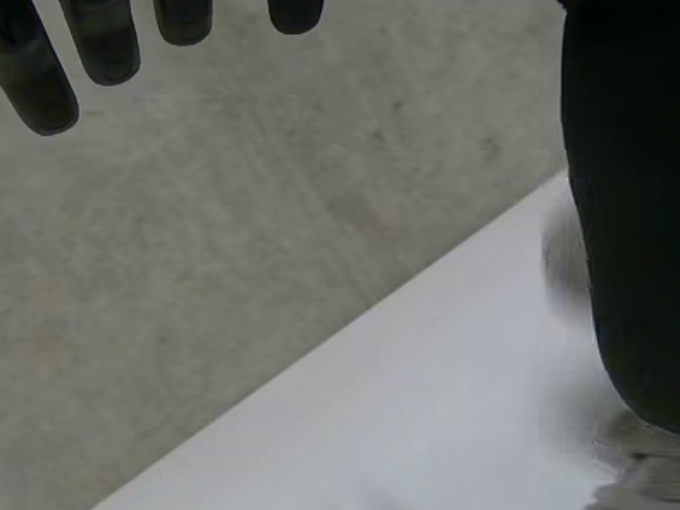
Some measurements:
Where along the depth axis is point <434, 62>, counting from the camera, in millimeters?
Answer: roughly 748 millimeters
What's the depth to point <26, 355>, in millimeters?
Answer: roughly 630 millimeters
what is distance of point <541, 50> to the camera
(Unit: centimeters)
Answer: roughly 78.9 centimeters
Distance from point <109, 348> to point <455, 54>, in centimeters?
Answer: roughly 48.1 centimeters
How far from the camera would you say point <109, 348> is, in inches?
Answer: roughly 25.7 inches
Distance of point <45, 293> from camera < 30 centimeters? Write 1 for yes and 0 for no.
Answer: 0
